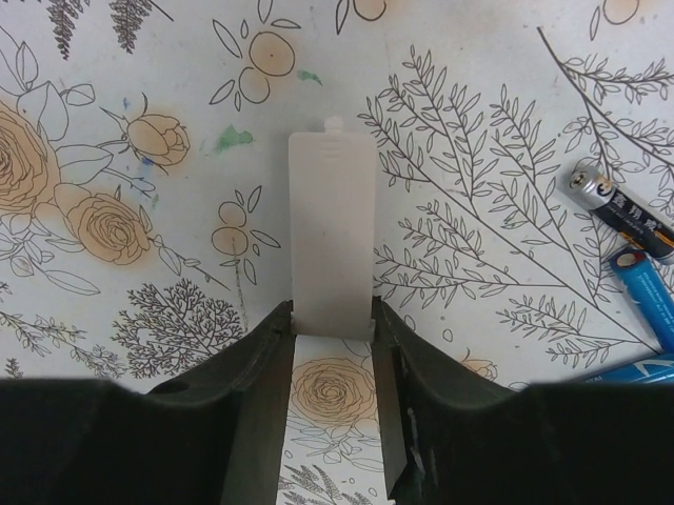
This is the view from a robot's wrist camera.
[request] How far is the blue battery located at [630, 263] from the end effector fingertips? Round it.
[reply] Approximately 4 in
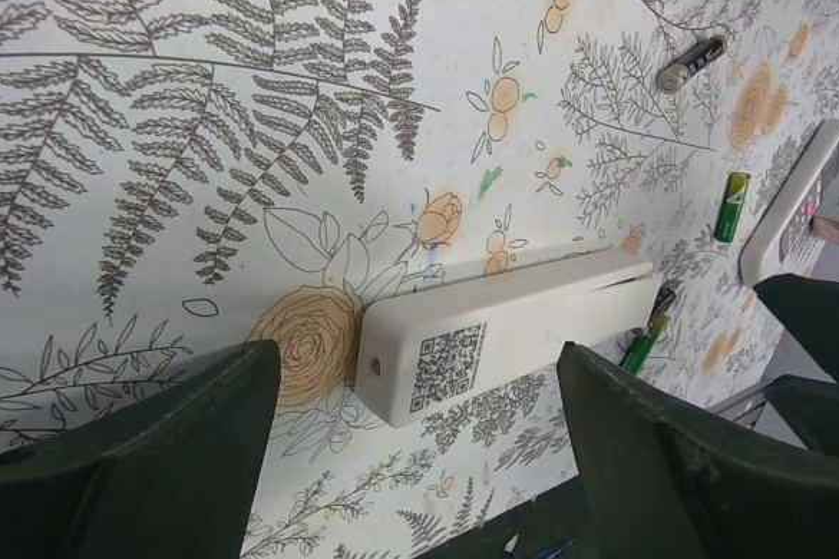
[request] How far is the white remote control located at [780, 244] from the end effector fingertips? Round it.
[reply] Approximately 15 in
